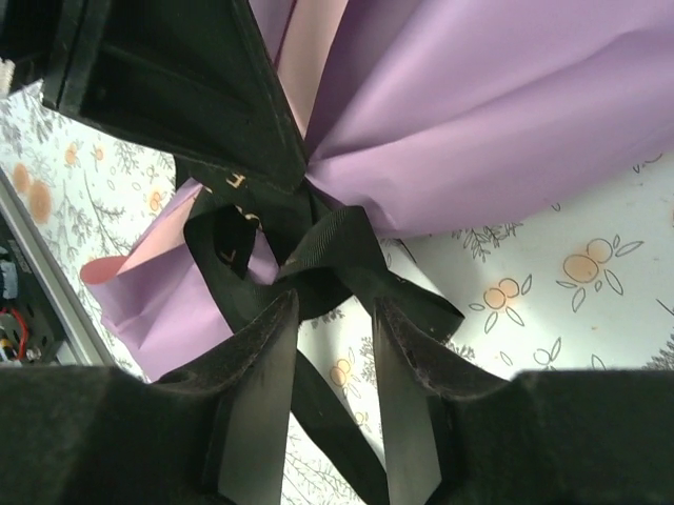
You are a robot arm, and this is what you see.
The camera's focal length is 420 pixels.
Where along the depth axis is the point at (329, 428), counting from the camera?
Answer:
The camera is 22.0 cm from the point at (329, 428).
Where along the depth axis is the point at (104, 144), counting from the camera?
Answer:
The camera is 32.7 cm from the point at (104, 144).
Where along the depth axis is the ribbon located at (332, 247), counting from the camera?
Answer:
The camera is 16.3 cm from the ribbon located at (332, 247).
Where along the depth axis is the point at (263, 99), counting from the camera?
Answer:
The camera is 14.3 cm from the point at (263, 99).
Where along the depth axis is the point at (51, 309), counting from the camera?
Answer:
The camera is 37.5 cm from the point at (51, 309).
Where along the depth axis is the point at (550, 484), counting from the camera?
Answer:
The camera is 3.2 cm from the point at (550, 484).
